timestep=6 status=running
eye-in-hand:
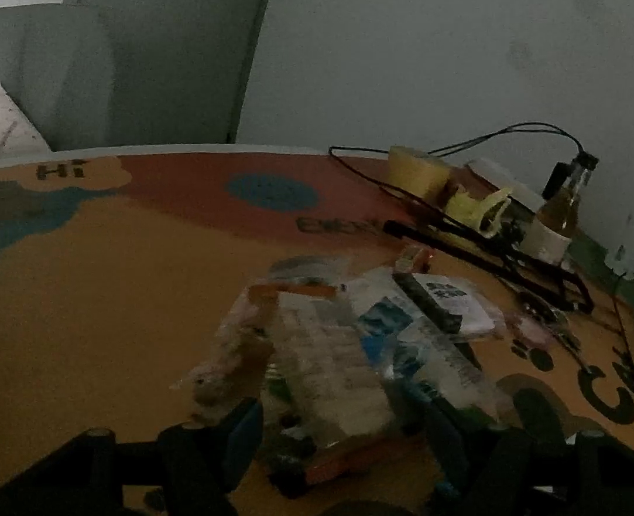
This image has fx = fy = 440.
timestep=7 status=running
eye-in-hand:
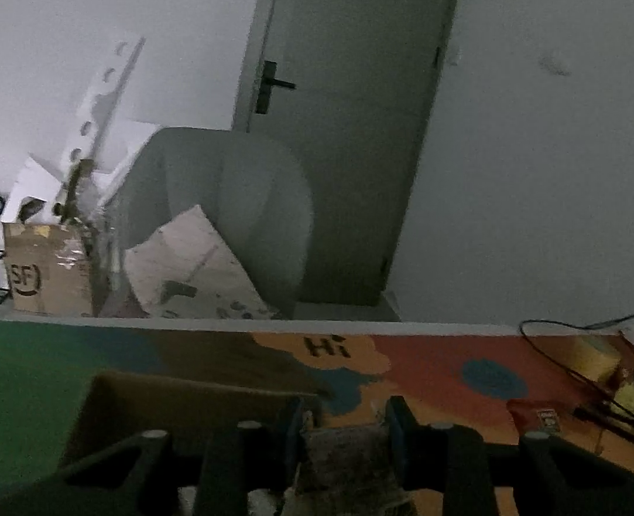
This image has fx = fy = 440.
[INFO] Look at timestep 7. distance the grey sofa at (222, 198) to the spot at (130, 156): 813 mm
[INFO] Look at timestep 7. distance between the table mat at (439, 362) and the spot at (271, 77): 1537 mm
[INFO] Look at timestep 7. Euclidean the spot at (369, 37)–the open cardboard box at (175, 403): 1855 mm
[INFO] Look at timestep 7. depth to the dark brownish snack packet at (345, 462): 121 mm
